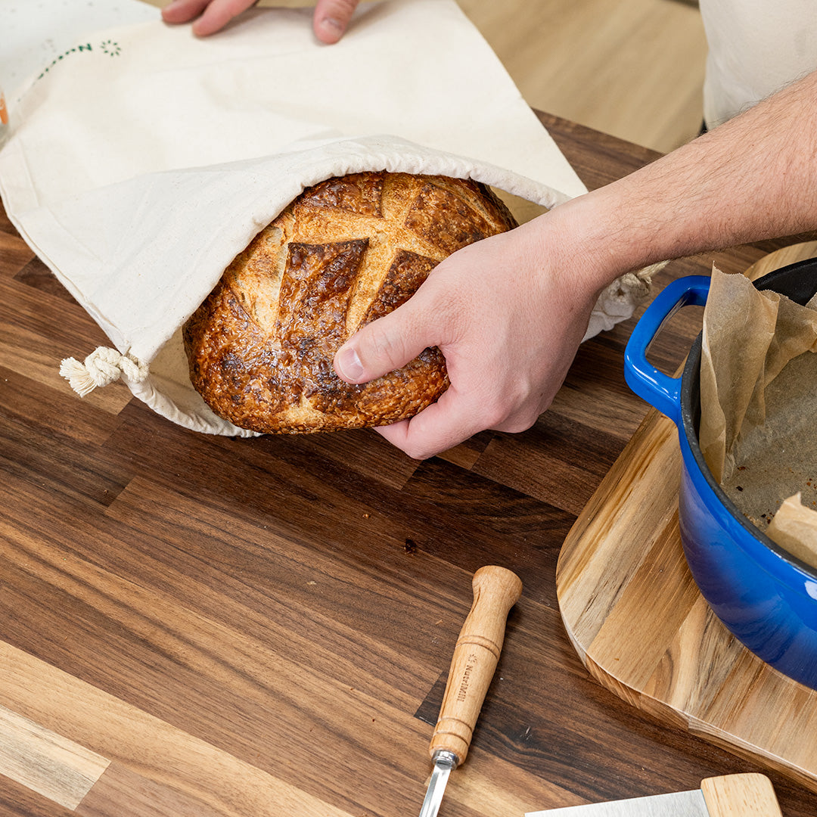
Judging by the image, how wide do you think the wooden lame handle at (x=475, y=660) is?
27 mm
narrower than 14 mm, the knotted cord end at (x=101, y=370)? Write 1 for yes and 0 for no.
0
real length of the knotted cord end at (x=101, y=370)?
56 mm
What size is the wooden lame handle at (x=475, y=660) along its longest edge?
117 mm
What's the length of the vector from the wooden lame handle at (x=475, y=660) to the blue enameled pot handle at (x=645, y=334)?
224 mm
